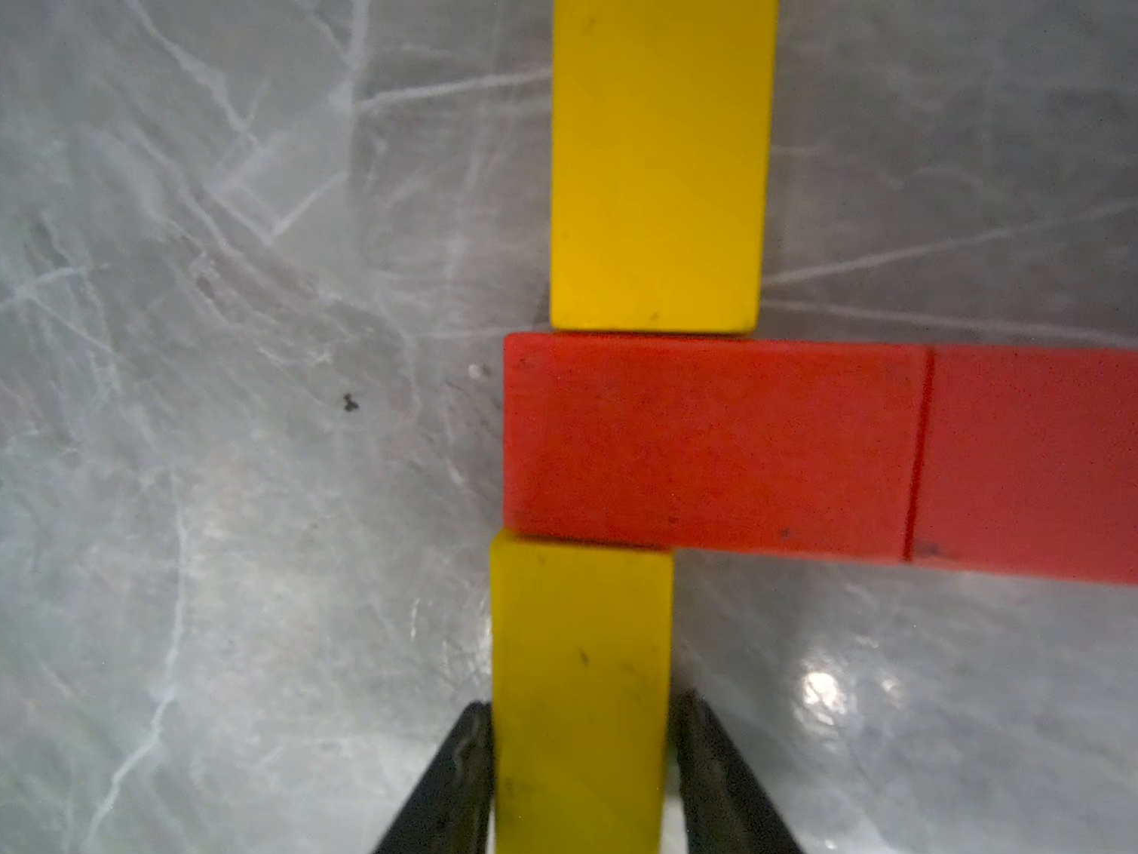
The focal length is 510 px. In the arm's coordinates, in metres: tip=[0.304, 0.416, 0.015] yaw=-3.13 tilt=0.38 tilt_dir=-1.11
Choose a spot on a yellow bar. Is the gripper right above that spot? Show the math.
Yellow bar: at (581, 621)
Spot straight below the gripper: (566, 734)
Error right in the image ≈ 0.004 m
Error up in the image ≈ 0.026 m
Image right, in the arm's axes = (cos(yaw), sin(yaw)) = (cos(-3.13), sin(-3.13)) = (-1.000, -0.012)
Image up, in the arm's axes = (-sin(yaw), cos(yaw)) = (0.012, -1.000)
Move = error right · image right + error up · image up = 0.004 · (-1.000, -0.012) + 0.026 · (0.012, -1.000) = (-0.004, -0.026) m
New position = tip + move = (0.304, 0.416) + (-0.004, -0.026) = (0.300, 0.390) m
Distance to move = √((-0.004)² + (-0.026)²) = 0.026 m
Lined up (within 0.02 m)? 0.026 ≥ 0.02, so no
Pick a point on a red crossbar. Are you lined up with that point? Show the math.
Red crossbar: at (709, 441)
Spot straight below the gripper: (566, 734)
Error right in the image ≈ 0.023 m
Error up in the image ≈ 0.053 m
Image right, in the arm's axes = (cos(yaw), sin(yaw)) = (cos(-3.13), sin(-3.13)) = (-1.000, -0.012)
Image up, in the arm's axes = (-sin(yaw), cos(yaw)) = (0.012, -1.000)
Move = error right · image right + error up · image up = 0.023 · (-1.000, -0.012) + 0.053 · (0.012, -1.000) = (-0.022, -0.053) m
New position = tip + move = (0.304, 0.416) + (-0.022, -0.053) = (0.282, 0.363) m
Distance to move = √((-0.022)² + (-0.053)²) = 0.057 m
Lined up (within 0.02 m)? 0.057 ≥ 0.02, so no
